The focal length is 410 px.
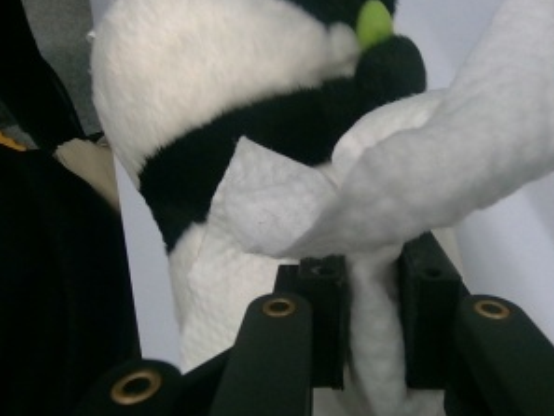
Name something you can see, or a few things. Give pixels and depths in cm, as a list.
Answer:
- white wipe (446, 165): 6.9 cm

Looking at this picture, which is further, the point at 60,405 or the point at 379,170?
the point at 60,405

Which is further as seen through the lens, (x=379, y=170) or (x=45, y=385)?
(x=45, y=385)

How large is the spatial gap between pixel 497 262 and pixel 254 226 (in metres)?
0.19

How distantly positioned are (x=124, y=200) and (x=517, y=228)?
0.822ft

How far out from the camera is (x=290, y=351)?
0.197 ft

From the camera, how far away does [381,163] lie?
0.241ft

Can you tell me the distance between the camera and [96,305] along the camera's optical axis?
0.33 m

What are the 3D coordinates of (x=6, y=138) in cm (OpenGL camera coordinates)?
(-76.7, 19.7, -124.4)

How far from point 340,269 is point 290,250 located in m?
0.01

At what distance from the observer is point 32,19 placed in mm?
1476

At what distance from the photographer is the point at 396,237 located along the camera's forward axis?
0.08 metres

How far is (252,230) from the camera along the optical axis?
0.304 feet

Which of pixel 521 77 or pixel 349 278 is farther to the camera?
pixel 349 278

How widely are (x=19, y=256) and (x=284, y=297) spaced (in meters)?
0.30

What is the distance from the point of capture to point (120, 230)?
388 mm

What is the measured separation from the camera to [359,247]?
8.2 cm

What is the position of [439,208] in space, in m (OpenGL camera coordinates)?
(0.030, 0.000, -0.072)
